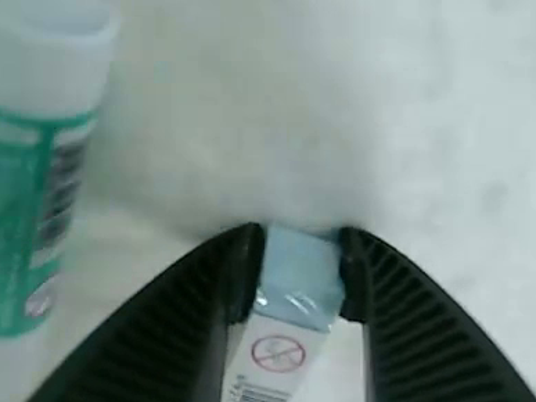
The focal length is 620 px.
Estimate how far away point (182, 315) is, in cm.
10.7
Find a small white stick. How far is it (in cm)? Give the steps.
Pixel: (279, 345)
Edge pixels: (238, 338), (313, 361)
Size in the image = √((313 − 238)² + (361 − 338)²) = 78 px
Physical size ≈ 1.8 cm
Distance from the camera = focal length × physical size ÷ size in the image = 620 × 1.8 ÷ 78 = 14.3 cm
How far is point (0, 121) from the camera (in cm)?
11.8
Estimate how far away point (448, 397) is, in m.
0.09
